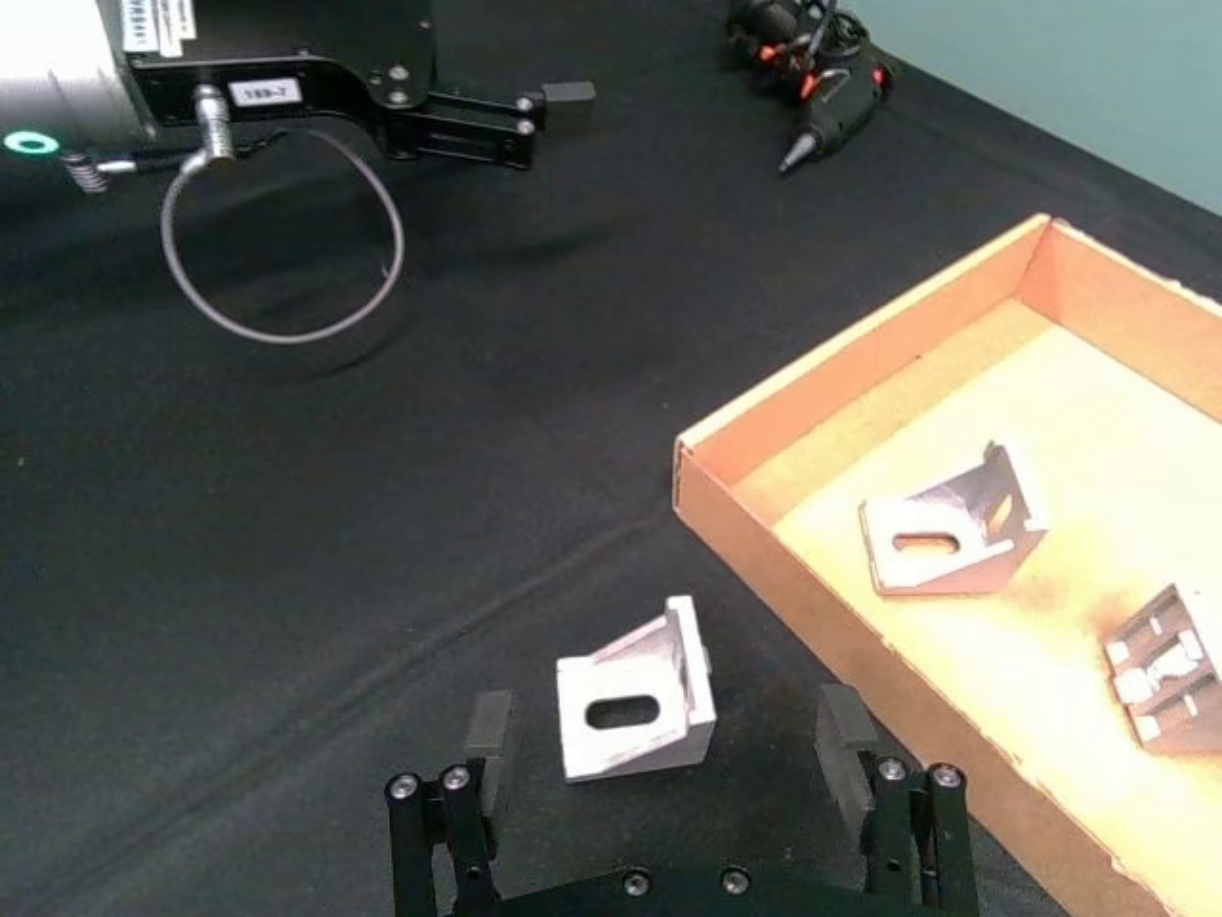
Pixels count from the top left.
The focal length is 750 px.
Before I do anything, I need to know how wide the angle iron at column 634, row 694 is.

3.7 cm

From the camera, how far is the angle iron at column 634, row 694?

22.1 cm

